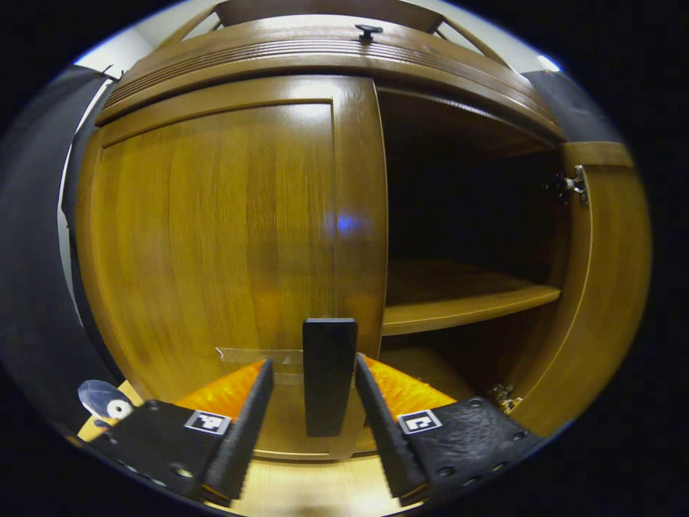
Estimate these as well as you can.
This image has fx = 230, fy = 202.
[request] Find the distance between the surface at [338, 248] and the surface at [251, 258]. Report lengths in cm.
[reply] Looks like 5.5 cm.
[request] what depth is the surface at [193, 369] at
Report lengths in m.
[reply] 0.145 m.
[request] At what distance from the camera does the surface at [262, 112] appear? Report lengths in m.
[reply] The surface at [262, 112] sits about 0.113 m away.
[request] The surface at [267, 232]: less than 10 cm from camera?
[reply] No.
